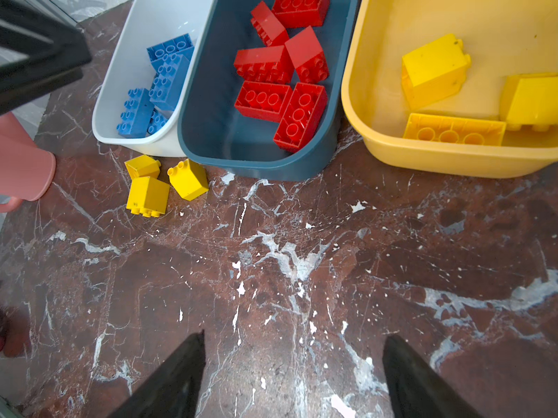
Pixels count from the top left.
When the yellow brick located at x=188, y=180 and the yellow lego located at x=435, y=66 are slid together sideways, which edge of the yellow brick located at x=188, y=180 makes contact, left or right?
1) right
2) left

1)

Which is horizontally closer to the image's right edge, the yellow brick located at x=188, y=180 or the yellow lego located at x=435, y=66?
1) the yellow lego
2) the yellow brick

1)

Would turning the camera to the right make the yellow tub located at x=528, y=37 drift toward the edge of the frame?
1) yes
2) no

2)

